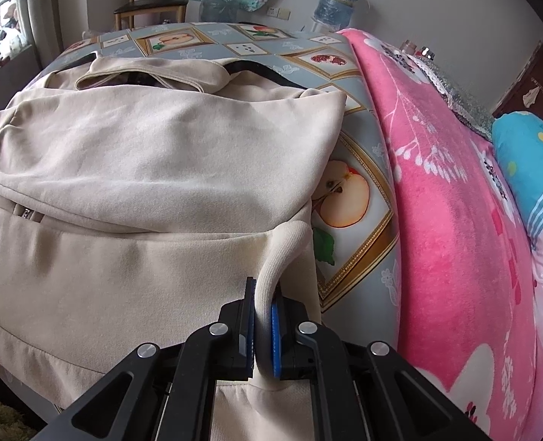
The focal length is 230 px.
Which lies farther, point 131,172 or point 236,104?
point 236,104

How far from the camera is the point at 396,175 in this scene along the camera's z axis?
0.824ft

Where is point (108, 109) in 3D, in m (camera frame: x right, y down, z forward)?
(-0.168, -0.119, 0.180)

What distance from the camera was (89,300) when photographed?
10.5 cm

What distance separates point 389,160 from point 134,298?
11.94 inches

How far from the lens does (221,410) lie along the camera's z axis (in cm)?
9.8

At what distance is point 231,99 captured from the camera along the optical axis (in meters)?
0.214

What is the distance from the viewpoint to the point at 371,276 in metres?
0.161

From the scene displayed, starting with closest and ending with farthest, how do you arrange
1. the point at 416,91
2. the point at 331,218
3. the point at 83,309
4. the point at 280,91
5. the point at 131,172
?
the point at 83,309 → the point at 131,172 → the point at 331,218 → the point at 280,91 → the point at 416,91

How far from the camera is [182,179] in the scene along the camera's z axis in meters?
0.154

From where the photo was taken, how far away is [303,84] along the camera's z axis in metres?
0.285

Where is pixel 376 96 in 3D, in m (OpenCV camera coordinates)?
(0.182, -0.212, 0.330)

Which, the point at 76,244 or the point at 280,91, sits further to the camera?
the point at 280,91

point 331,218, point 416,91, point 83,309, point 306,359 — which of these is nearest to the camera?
point 306,359

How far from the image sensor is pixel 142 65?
19.3 cm

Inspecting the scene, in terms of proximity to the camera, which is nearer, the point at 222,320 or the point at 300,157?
the point at 222,320

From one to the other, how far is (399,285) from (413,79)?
1.810ft

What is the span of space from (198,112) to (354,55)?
15.96 inches

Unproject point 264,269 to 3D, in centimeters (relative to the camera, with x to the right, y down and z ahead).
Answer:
(-0.3, 2.3, 10.8)

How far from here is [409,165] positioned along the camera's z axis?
0.248m

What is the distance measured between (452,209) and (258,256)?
0.751ft

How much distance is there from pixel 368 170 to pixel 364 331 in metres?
0.146

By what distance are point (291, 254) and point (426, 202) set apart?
0.200 m
